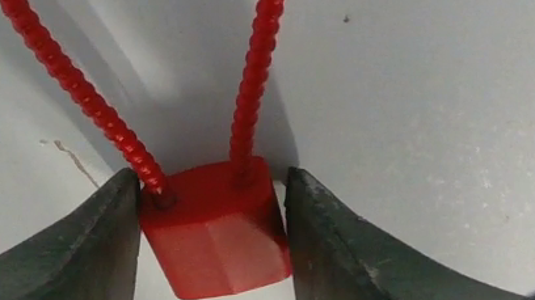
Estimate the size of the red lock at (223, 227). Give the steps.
Actual span: about 3.3 cm
Opposite edges: (151, 247), (280, 213)
Span in pixels = sqrt((280 - 151)^2 + (247 - 213)^2) = 133 px
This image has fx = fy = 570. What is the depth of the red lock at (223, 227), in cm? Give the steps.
Distance = focal length * actual span / span in pixels = 570 * 3.3 / 133 = 14.1 cm
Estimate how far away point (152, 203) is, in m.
0.140
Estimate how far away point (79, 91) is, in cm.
12.3
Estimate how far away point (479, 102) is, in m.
0.135
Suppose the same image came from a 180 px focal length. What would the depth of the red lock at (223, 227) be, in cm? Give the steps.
Distance = focal length * actual span / span in pixels = 180 * 3.3 / 133 = 4.5 cm
